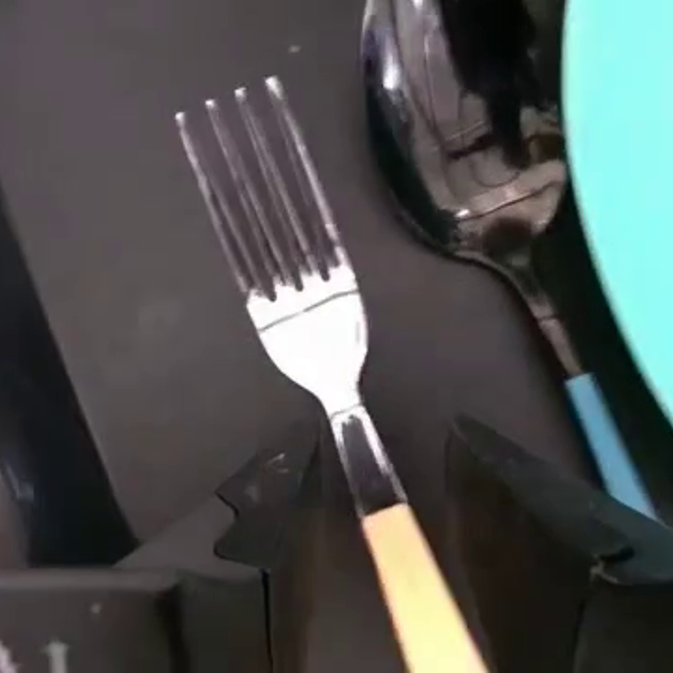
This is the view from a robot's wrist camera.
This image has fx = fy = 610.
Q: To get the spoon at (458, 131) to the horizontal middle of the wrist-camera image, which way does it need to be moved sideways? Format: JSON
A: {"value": "left"}
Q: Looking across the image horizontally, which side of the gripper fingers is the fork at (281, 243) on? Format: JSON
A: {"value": "left"}
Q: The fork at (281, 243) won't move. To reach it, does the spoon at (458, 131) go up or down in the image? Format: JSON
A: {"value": "down"}
